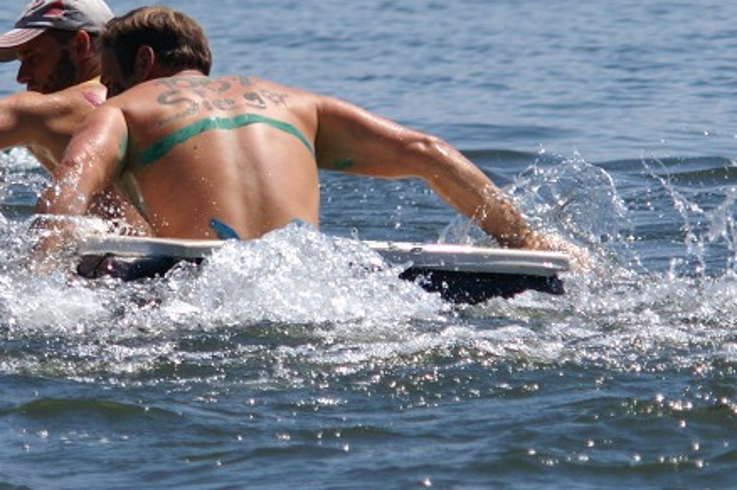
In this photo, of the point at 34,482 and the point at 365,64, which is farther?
the point at 365,64

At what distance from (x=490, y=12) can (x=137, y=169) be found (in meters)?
13.7

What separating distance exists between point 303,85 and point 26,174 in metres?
4.41

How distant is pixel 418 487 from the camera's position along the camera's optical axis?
10333 millimetres

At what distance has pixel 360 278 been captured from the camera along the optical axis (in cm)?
1288

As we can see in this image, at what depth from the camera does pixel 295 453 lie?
10.8 m

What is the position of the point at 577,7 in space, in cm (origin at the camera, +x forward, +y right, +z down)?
(2713, 137, -155)

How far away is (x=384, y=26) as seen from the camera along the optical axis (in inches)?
1035

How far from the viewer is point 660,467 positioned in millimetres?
10518

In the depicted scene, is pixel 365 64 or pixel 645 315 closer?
pixel 645 315

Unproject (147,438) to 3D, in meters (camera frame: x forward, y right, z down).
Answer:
(11.13, -0.59, 0.52)

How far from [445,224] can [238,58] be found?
7.29 m

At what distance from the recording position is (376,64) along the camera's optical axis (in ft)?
79.8

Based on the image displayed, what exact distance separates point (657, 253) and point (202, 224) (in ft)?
10.9

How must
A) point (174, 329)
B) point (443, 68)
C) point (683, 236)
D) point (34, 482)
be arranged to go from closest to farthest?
point (34, 482) → point (174, 329) → point (683, 236) → point (443, 68)

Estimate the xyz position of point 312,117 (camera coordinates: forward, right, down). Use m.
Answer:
(13.86, -0.19, -0.43)

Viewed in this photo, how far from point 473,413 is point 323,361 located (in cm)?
106

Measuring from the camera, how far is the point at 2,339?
12986mm

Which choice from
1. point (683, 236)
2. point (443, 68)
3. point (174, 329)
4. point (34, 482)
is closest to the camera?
point (34, 482)

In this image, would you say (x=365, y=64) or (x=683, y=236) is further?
(x=365, y=64)

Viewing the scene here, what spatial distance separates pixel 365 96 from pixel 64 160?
9856mm

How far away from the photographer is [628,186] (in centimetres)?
1850

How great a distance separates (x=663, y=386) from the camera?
11.7 meters
